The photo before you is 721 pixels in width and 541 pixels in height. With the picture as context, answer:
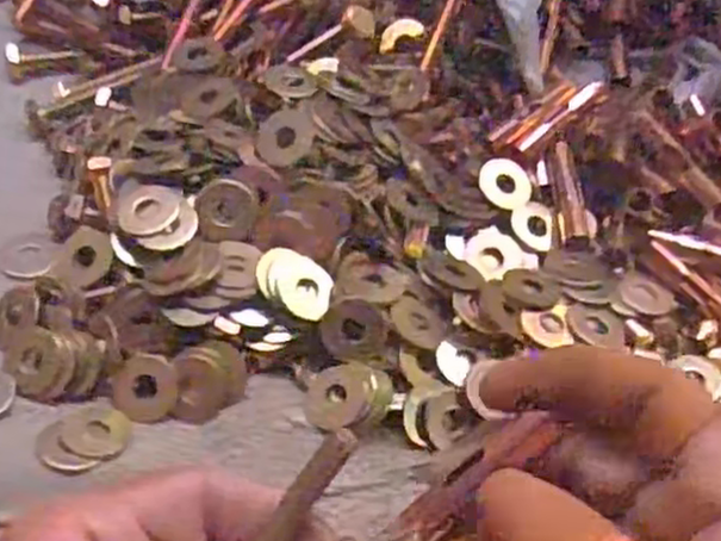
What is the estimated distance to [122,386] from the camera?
0.29m

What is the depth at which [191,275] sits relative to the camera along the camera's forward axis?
0.29 meters

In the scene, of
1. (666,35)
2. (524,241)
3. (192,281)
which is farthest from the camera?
(666,35)

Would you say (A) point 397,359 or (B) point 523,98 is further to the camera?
(B) point 523,98

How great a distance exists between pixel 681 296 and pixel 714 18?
0.15m

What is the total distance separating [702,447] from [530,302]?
11.3 cm

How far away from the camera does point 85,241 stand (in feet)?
1.02

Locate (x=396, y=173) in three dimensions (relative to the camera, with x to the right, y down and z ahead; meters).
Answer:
(0.013, -0.035, 0.326)

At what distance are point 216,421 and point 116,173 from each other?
9.4 centimetres

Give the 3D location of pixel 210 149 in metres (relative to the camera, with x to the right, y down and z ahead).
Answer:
(-0.053, -0.043, 0.318)

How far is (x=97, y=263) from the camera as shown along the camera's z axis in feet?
1.00

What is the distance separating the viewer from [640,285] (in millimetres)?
328

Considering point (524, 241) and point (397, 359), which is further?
point (524, 241)

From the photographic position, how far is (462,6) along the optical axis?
1.233 feet

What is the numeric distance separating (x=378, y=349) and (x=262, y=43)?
140 mm

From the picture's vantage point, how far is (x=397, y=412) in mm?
291

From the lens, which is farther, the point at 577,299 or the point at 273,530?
the point at 577,299

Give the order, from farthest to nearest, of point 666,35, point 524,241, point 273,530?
1. point 666,35
2. point 524,241
3. point 273,530

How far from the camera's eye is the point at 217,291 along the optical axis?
292mm

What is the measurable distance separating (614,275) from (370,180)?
9.5 cm

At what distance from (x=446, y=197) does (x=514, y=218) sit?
26mm

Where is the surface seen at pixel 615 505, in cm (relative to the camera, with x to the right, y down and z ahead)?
(6.2, 5.7, 21.8)

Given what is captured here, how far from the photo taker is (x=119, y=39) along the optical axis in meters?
0.39
